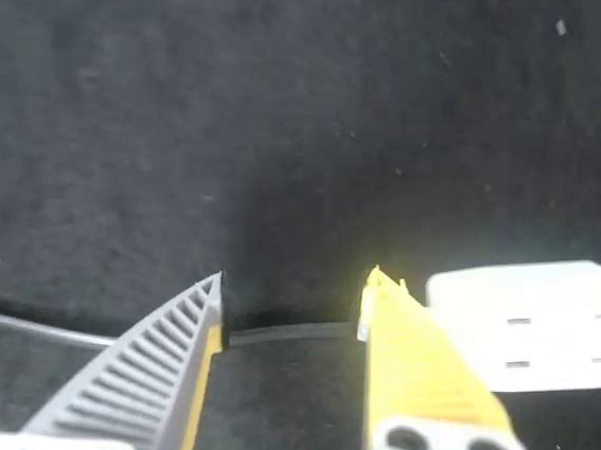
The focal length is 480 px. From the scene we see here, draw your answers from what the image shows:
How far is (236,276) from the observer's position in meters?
0.135

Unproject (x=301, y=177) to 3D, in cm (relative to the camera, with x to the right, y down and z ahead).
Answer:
(0.0, -1.3, 13.1)

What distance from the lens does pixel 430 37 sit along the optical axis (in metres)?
0.127

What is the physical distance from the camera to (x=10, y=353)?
0.438ft

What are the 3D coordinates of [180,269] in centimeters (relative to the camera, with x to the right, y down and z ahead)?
(-3.3, 1.2, 13.3)

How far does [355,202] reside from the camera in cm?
13.4

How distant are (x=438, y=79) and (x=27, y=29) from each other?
0.348ft

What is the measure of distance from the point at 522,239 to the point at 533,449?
67mm

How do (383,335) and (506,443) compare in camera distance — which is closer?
(506,443)

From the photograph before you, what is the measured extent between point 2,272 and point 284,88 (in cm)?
9.2

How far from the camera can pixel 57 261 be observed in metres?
0.130

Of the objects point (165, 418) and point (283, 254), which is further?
point (283, 254)

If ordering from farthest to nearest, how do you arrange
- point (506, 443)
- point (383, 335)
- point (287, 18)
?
point (287, 18) → point (383, 335) → point (506, 443)

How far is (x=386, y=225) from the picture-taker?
136mm

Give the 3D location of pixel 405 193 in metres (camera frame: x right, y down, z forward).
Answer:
(0.029, -0.009, 0.135)

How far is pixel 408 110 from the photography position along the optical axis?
131 mm

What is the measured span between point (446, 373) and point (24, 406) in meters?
0.119

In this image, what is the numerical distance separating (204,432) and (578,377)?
4.11 inches

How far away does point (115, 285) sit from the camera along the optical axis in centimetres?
13.3

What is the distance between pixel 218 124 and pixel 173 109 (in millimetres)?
12

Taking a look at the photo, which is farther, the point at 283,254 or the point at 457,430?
the point at 283,254

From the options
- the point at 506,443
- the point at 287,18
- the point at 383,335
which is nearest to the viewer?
the point at 506,443

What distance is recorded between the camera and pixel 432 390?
8.6 centimetres
